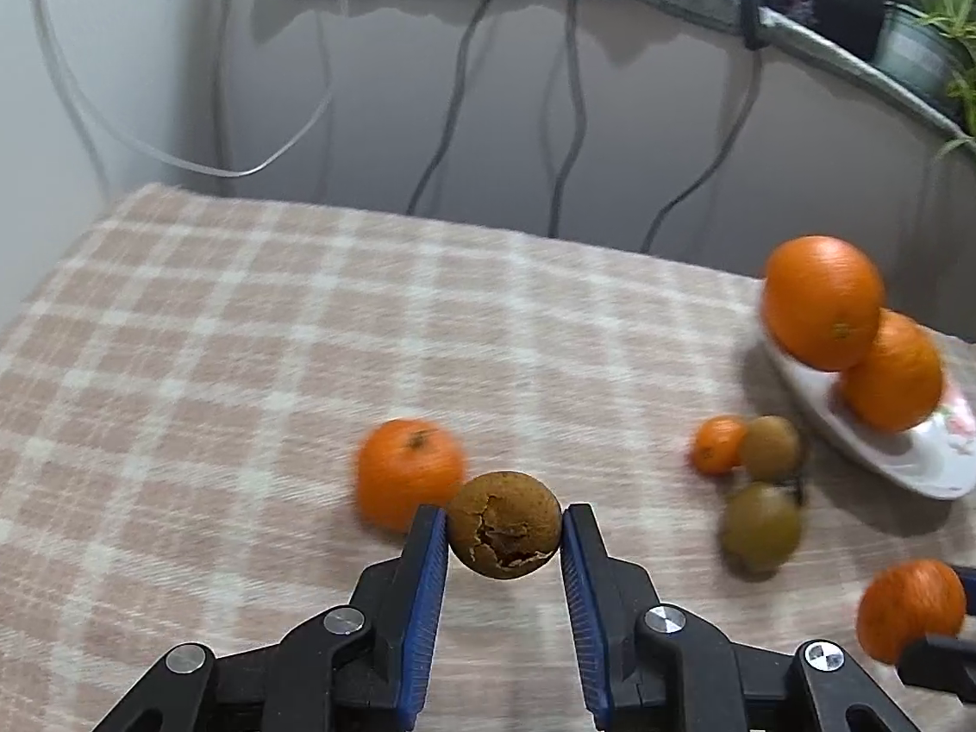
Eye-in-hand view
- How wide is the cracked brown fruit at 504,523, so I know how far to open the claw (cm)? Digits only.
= 2.5
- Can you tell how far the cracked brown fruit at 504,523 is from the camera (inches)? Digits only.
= 4.4
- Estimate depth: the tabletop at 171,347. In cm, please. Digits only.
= 19.8
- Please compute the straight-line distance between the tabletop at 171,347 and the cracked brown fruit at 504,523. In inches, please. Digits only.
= 6.9
